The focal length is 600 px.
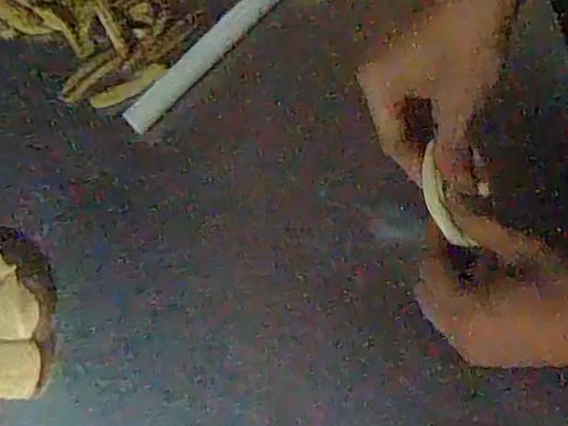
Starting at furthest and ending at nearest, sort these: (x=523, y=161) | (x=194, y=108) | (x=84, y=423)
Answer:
(x=194, y=108) → (x=84, y=423) → (x=523, y=161)

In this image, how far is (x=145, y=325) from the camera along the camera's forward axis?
0.477 m

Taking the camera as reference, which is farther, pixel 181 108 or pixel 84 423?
pixel 181 108

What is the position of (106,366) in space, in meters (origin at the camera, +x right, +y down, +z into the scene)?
(-0.134, 0.118, 0.468)

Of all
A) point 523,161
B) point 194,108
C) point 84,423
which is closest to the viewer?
point 523,161

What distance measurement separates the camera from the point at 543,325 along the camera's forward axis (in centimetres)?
33.0

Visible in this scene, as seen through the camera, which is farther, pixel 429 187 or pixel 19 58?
pixel 19 58

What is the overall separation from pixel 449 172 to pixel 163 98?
0.283m

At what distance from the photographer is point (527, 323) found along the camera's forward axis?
335 mm

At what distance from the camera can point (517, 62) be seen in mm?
334

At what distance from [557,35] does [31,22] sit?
17.49 inches

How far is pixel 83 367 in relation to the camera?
467mm

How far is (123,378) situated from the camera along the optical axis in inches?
18.25

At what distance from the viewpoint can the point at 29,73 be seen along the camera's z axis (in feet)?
1.800

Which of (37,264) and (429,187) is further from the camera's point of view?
(37,264)

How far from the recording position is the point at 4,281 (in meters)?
0.476

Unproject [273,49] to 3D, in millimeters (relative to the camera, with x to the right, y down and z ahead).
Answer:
(-8, -143, 535)

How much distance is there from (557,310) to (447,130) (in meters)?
0.125

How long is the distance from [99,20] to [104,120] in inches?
3.49

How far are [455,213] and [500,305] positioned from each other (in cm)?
6.2

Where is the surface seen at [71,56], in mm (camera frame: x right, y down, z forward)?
(-182, -135, 547)

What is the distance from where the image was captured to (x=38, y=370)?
1.517 feet

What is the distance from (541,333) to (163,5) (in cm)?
42.2
